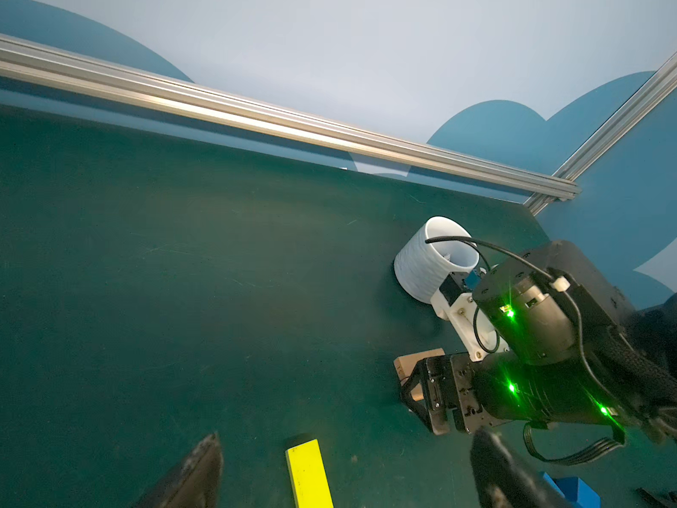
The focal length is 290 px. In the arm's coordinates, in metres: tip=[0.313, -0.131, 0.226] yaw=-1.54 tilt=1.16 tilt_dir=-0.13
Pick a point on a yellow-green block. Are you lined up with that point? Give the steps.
Yellow-green block: at (307, 471)
Where the gripper would land, going straight down: (258, 493)
Gap right in the image ≈ 0.038 m
Gap up in the image ≈ 0.015 m
Image right, in the arm's axes = (cos(yaw), sin(yaw)) = (cos(-1.54), sin(-1.54)) = (0.031, -1.000)
Image up, in the arm's axes = (-sin(yaw), cos(yaw)) = (1.000, 0.031)
Move = gap right · image right + gap up · image up = 0.038 · (0.031, -1.000) + 0.015 · (1.000, 0.031) = (0.016, -0.038) m
Goal = tip + move = (0.313, -0.131) + (0.016, -0.038) = (0.329, -0.169) m
Length of the move = √(0.016² + (-0.038)²) = 0.041 m
Lined up (within 0.02 m)? 0.041 ≥ 0.02, so no
